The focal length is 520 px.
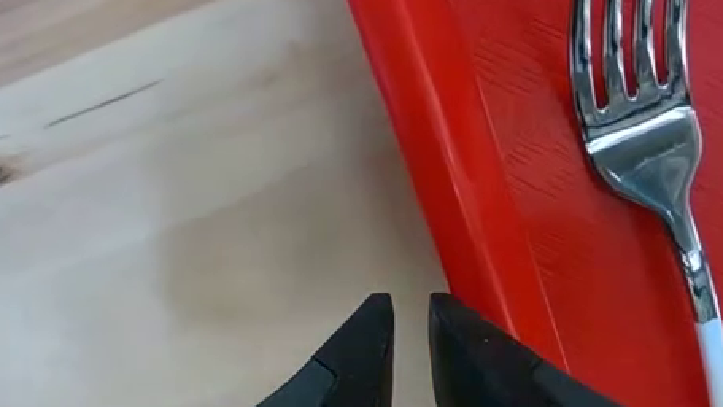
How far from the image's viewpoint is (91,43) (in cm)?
11.9

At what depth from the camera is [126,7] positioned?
0.12 metres

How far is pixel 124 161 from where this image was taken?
123mm

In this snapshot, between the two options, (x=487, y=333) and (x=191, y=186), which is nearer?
(x=487, y=333)

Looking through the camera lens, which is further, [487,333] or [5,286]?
[5,286]

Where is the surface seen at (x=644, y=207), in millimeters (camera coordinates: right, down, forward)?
(68, 1, 122)

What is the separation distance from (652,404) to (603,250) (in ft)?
0.14

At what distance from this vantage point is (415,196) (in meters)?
0.12

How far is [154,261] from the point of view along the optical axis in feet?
0.41

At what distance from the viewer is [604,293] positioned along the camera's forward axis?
0.12 m

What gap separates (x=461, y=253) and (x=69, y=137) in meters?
0.10

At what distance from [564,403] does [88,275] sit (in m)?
0.11

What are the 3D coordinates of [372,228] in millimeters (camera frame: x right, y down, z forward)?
(3, 6, 125)

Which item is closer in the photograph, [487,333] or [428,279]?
[487,333]

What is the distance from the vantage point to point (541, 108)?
0.391ft

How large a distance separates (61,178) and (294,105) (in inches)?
2.32

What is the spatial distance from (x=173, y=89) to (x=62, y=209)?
0.04 meters

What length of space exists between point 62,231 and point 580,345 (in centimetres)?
13.2

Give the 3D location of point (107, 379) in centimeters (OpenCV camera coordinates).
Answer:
(-6.6, 4.5, 13.1)

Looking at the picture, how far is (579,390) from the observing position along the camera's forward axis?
0.06 m

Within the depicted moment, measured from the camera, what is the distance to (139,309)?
0.420 ft
